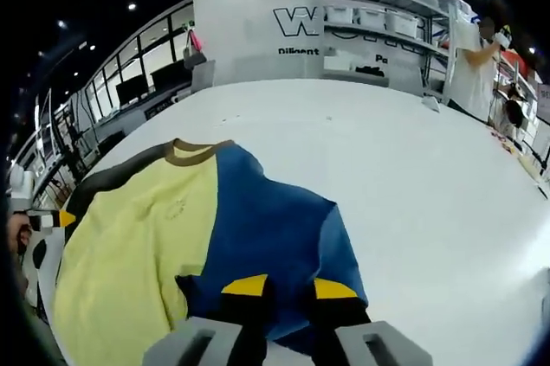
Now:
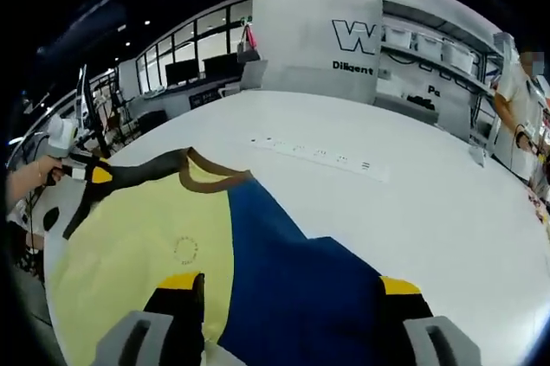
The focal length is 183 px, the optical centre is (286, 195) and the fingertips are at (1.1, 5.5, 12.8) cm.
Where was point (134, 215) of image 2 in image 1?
[129, 200]
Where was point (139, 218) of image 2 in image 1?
[135, 200]
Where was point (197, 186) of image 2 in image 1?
[185, 161]
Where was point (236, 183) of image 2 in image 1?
[222, 149]
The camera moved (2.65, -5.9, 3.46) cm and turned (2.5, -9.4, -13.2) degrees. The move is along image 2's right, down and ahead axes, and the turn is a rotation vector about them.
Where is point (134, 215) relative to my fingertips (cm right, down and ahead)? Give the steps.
Match in image 1: (129, 200)
Lens distortion: large, but it has little effect on this depth
Without the rotation = (129, 200) rotated by (-2.5, 9.4, 13.2) degrees = (177, 178)
Parallax in x = 177 - 134 = 43 px
Pixels from centre = 177 - 286 = -109 px
Depth = (focal length · move right - pixels from centre · move ahead) / parallax = (183 · 2.65 - (-109) · 3.46) / 43 = (484.95 - (-377.14)) / 43 = 862.09 / 43 = 20.0 cm
Right of the camera ≈ -22.4 cm
Down from the camera ≈ 2.9 cm
Offset = (right, down, depth) - fingertips = (-22.4, 2.9, 20.0) - (1.1, 5.5, 12.8) = (-23.5, -2.6, 7.2) cm
Between the fingers? no
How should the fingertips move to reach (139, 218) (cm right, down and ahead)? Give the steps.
Match in image 1: (135, 200)
Lens distortion: large, but it has little effect on this depth
Without the rotation = (135, 200) rotated by (-2.5, 9.4, 13.2) degrees = (181, 179)
Parallax in x = 181 - 139 = 42 px
Pixels from centre = 181 - 286 = -105 px
Depth = (focal length · move right - pixels from centre · move ahead) / parallax = (183 · 2.65 - (-105) · 3.46) / 42 = (484.95 - (-363.3)) / 42 = 848.25 / 42 = 20.2 cm
Right of the camera ≈ -21.3 cm
Down from the camera ≈ 3.4 cm
Offset = (right, down, depth) - fingertips = (-21.3, 3.4, 20.2) - (1.1, 5.5, 12.8) = (-22.4, -2.1, 7.4) cm
Between the fingers? no
